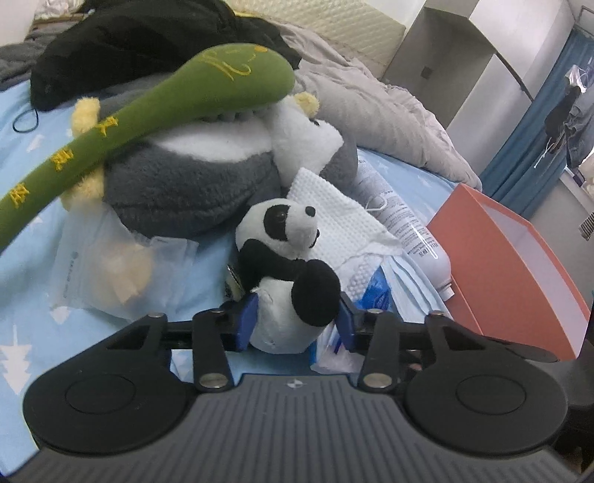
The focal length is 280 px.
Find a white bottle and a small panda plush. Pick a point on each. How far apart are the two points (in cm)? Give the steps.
White bottle: at (372, 190), depth: about 36.1 cm
Small panda plush: at (297, 292), depth: about 15.2 cm
Offset across the image: about 13.4 cm
Depth offset = 36.1 - 15.2 = 20.9 cm
Straight-line distance = sqrt(offset across the image^2 + depth offset^2) = sqrt(13.4^2 + 20.9^2) = 24.8 cm
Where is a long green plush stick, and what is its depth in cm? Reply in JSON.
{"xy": [232, 77], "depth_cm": 18.8}
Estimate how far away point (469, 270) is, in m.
0.296
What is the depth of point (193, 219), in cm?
19.5
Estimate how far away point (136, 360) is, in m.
0.061
